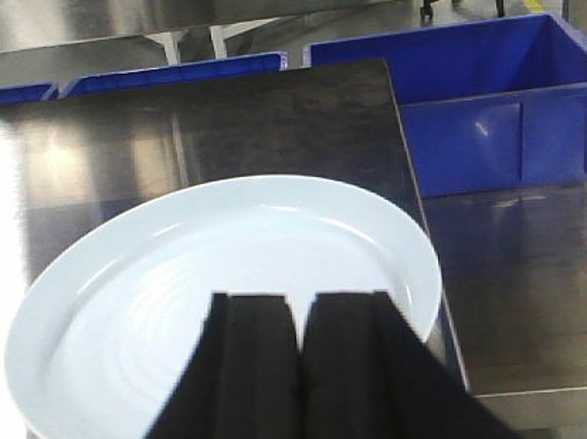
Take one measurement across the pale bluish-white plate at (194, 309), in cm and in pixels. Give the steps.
True size ≈ 18.5 cm
Edge pixels: (12, 390), (409, 216)
Size in the image = sqrt((409 - 12)^2 + (390 - 216)^2) = 433 px
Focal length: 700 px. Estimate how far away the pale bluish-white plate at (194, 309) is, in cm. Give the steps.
Distance from the camera = focal length * true size / size in the image = 700 * 18.5 / 433 = 29.9 cm
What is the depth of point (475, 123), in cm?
111.0
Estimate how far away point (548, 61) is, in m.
1.322
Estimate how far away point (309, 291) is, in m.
0.324
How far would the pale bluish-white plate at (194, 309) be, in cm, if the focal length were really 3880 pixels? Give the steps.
Distance from the camera = focal length * true size / size in the image = 3880 * 18.5 / 433 = 165.8 cm
